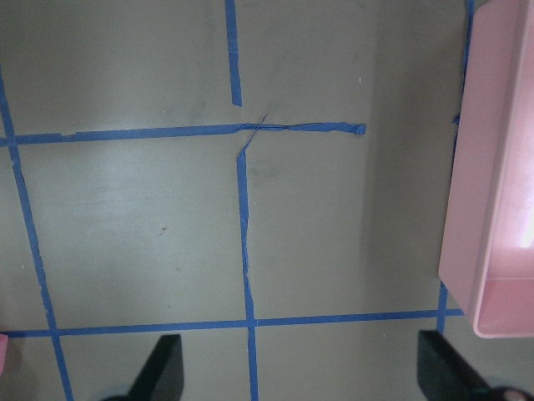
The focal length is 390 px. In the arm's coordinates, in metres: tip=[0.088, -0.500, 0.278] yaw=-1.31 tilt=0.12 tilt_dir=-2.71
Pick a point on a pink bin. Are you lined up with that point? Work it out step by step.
Pink bin: at (486, 265)
Where the gripper would land: (275, 199)
Gap right in the image ≈ 0.188 m
Gap up in the image ≈ -0.046 m
Image right, in the arm's axes = (cos(yaw), sin(yaw)) = (cos(-1.31), sin(-1.31)) = (0.258, -0.966)
Image up, in the arm's axes = (-sin(yaw), cos(yaw)) = (0.966, 0.258)
Move = gap right × image right + gap up × image up = 0.188 × (0.258, -0.966) + (-0.046) × (0.966, 0.258) = (0.004, -0.193) m
Target = tip + move = (0.088, -0.500) + (0.004, -0.193) = (0.092, -0.693) m
Distance to move = √(0.004² + (-0.193)²) = 0.193 m
Lined up (within 0.02 m)? 0.193 ≥ 0.02, so no
